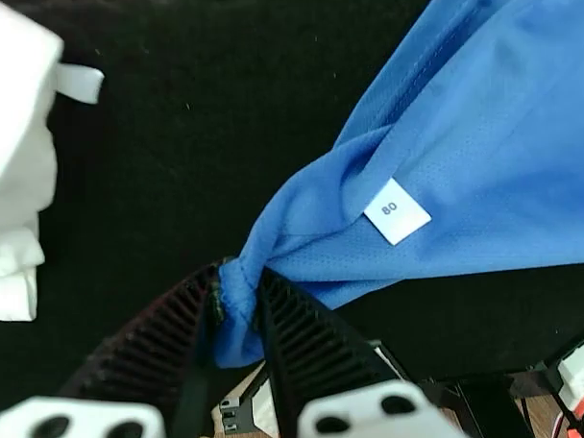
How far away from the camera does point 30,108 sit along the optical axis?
13.9 centimetres

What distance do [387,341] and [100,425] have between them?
0.735 feet

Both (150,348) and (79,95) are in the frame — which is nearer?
(150,348)

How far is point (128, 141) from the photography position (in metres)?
0.184

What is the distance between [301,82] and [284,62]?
1.0 centimetres

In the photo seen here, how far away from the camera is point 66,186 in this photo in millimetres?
193

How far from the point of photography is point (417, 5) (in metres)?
0.163

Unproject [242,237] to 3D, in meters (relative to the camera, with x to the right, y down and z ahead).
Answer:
(-0.025, 0.009, 0.218)

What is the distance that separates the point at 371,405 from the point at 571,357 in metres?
0.280

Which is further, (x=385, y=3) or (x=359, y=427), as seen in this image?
(x=385, y=3)

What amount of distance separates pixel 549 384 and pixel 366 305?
0.161 metres

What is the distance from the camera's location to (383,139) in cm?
15.5

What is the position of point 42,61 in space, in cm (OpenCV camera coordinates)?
(-8.0, -5.0, 13.7)

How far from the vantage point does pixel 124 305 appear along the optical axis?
0.777 ft

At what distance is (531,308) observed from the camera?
267 millimetres

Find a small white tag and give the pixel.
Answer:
[395, 211]

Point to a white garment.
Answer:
(13,160)

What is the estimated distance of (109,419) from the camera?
0.234ft

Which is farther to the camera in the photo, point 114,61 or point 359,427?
point 114,61
